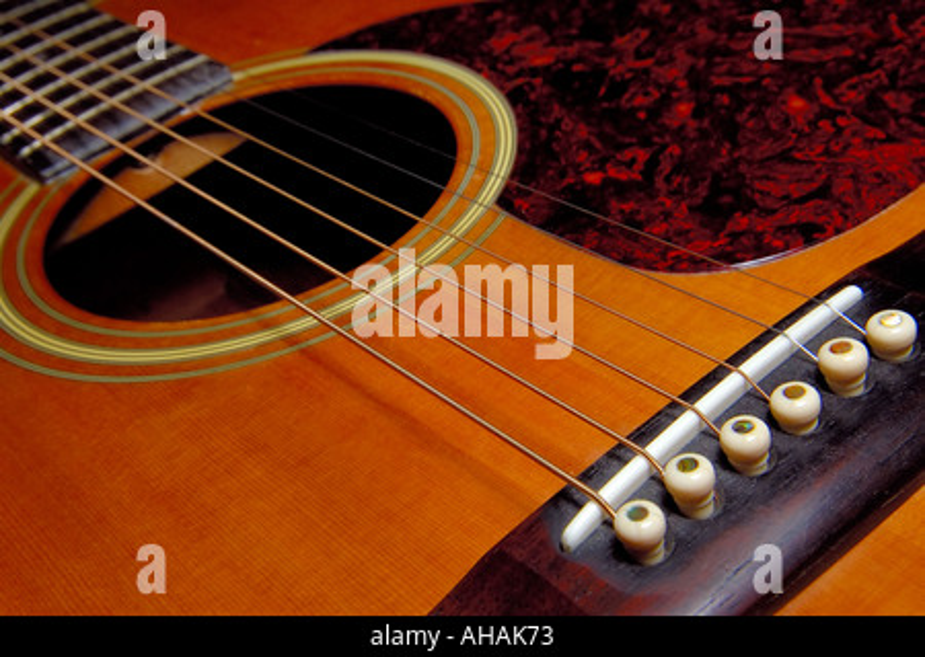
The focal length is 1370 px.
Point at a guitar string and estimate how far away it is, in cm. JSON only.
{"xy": [558, 200], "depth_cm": 27.0}
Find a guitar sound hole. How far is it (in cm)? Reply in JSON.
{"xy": [288, 120], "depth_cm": 32.2}
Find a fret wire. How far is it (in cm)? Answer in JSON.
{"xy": [101, 107], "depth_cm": 33.4}
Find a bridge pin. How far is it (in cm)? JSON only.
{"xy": [691, 485], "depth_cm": 19.0}
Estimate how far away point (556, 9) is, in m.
0.33
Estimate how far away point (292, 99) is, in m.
0.34
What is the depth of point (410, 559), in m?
0.21
